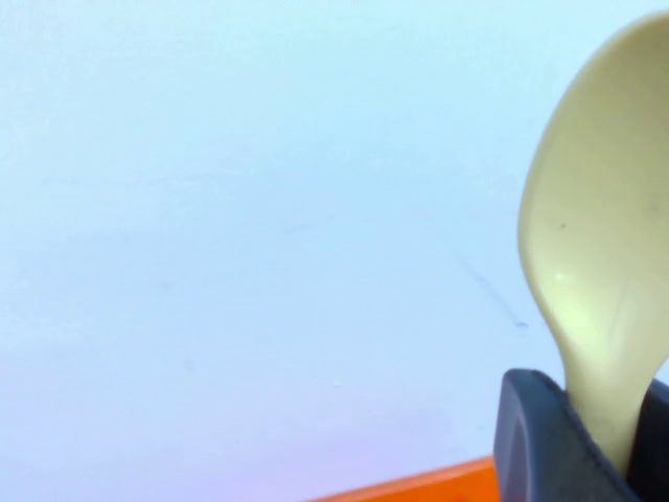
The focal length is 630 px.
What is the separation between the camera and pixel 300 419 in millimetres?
324

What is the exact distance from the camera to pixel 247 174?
27.4 cm

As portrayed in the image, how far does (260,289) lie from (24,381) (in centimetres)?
10.3

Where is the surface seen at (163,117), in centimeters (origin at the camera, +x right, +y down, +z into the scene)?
(-6.6, -5.6, 25.1)

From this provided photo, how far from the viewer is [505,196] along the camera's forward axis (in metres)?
0.34

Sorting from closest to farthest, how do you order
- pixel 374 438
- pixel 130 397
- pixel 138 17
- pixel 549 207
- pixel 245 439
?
pixel 549 207 → pixel 138 17 → pixel 130 397 → pixel 245 439 → pixel 374 438

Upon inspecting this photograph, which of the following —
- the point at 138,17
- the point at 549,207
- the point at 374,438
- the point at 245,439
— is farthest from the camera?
the point at 374,438

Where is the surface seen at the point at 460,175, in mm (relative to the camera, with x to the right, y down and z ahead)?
(66, -43, 321)

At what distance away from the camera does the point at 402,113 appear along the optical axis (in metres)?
0.30

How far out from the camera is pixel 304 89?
0.911ft

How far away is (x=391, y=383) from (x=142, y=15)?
0.710ft

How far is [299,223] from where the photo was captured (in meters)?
0.29

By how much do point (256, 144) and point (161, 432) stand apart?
5.34 inches

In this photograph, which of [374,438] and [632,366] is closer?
[632,366]

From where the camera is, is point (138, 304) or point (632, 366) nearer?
point (632, 366)

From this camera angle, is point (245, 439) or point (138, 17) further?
point (245, 439)

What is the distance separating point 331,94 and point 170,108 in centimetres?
7.3

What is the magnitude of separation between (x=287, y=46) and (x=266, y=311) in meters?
0.12

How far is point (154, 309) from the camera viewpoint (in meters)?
0.27

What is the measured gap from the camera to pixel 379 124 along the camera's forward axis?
300 mm

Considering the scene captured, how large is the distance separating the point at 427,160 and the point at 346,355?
0.11 m

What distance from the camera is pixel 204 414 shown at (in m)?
0.29

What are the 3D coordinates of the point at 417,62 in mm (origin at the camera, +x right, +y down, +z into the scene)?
(41, -93, 299)
